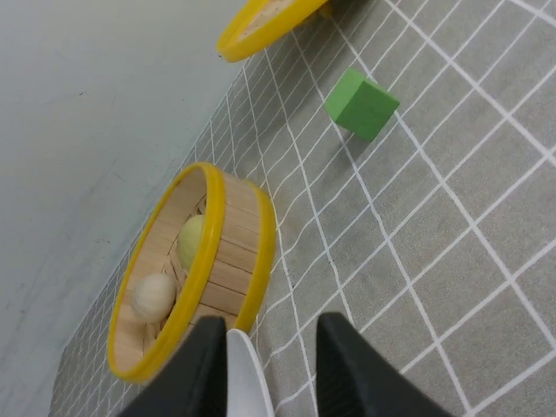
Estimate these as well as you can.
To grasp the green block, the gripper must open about 1.8 in.
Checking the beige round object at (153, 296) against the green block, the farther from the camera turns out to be the beige round object.
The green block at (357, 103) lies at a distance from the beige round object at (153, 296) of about 11.6 in.
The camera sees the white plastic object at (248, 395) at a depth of 15.5 in.
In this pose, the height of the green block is 1.4 in.
